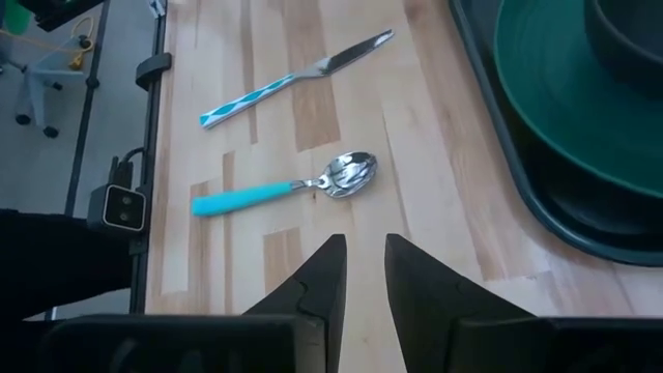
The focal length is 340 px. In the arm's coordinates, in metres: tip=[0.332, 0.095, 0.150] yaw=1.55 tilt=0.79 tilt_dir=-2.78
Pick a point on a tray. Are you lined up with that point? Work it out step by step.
Tray: pixel (606, 219)
Going straight down, the gripper lands at: (424, 286)
Error right in the image ~ 0.122 m
Error up in the image ~ 0.038 m
Image right, in the arm's axes = (cos(yaw), sin(yaw)) = (cos(1.55), sin(1.55)) = (0.021, 1.000)
Image up, in the arm's axes = (-sin(yaw), cos(yaw)) = (-1.000, 0.021)
Move = error right * image right + error up * image up = 0.122 * (0.021, 1.000) + 0.038 * (-1.000, 0.021) = (-0.035, 0.123) m
New position = tip + move = (0.332, 0.095) + (-0.035, 0.123) = (0.297, 0.218) m
Distance to move = sqrt((-0.035)**2 + 0.123**2) = 0.128 m
Lined up (within 0.02 m)? 0.128 >= 0.02, so no
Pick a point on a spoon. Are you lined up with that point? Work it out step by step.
Spoon: pixel (348, 172)
Going straight down, the gripper lands at: (424, 286)
Error right in the image ~ -0.053 m
Error up in the image ~ 0.094 m
Image right, in the arm's axes = (cos(yaw), sin(yaw)) = (cos(1.55), sin(1.55)) = (0.021, 1.000)
Image up, in the arm's axes = (-sin(yaw), cos(yaw)) = (-1.000, 0.021)
Move = error right * image right + error up * image up = -0.053 * (0.021, 1.000) + 0.094 * (-1.000, 0.021) = (-0.095, -0.051) m
New position = tip + move = (0.332, 0.095) + (-0.095, -0.051) = (0.237, 0.044) m
Distance to move = sqrt((-0.095)**2 + (-0.051)**2) = 0.108 m
Lined up (within 0.02 m)? 0.108 >= 0.02, so no
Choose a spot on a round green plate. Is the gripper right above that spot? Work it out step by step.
Round green plate: pixel (591, 117)
Going straight down, the gripper lands at: (424, 286)
Error right in the image ~ 0.130 m
Error up in the image ~ 0.112 m
Image right, in the arm's axes = (cos(yaw), sin(yaw)) = (cos(1.55), sin(1.55)) = (0.021, 1.000)
Image up, in the arm's axes = (-sin(yaw), cos(yaw)) = (-1.000, 0.021)
Move = error right * image right + error up * image up = 0.130 * (0.021, 1.000) + 0.112 * (-1.000, 0.021) = (-0.109, 0.132) m
New position = tip + move = (0.332, 0.095) + (-0.109, 0.132) = (0.223, 0.227) m
Distance to move = sqrt((-0.109)**2 + 0.132**2) = 0.171 m
Lined up (within 0.02 m)? 0.171 >= 0.02, so no
